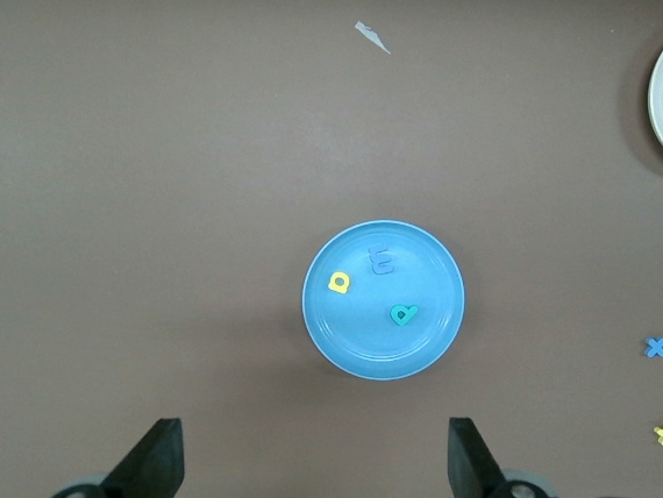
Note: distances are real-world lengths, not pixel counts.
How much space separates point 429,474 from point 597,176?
1.450ft

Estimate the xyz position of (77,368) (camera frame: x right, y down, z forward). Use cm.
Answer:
(-32.5, 15.3, 58.1)

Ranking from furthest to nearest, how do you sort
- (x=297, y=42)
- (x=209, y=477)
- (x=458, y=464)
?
(x=209, y=477) → (x=297, y=42) → (x=458, y=464)

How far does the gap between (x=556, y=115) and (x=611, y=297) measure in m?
0.24

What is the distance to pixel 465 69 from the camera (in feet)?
1.80

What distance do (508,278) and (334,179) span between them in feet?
0.84

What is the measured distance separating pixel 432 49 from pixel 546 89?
15.0cm

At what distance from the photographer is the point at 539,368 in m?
0.57

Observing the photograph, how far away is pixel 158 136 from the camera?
560 millimetres

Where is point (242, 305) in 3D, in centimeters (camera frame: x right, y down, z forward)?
(-11.2, 7.1, 57.3)

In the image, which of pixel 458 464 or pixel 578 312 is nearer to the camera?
pixel 458 464

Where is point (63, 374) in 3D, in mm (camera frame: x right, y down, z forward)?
(-344, 161, 582)

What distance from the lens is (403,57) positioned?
0.55 metres

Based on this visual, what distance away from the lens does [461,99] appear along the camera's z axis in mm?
553

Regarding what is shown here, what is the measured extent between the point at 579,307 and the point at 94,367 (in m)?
0.63

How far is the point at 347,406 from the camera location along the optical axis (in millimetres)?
580

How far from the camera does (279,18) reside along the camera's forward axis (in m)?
0.55

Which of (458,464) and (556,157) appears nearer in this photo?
(458,464)

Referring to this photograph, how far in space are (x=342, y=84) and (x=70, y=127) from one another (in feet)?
1.11

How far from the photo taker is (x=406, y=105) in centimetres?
55.4

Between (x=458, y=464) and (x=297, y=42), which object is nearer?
(x=458, y=464)

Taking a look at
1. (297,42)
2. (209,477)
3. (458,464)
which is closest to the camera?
(458,464)

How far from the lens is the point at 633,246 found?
0.56m
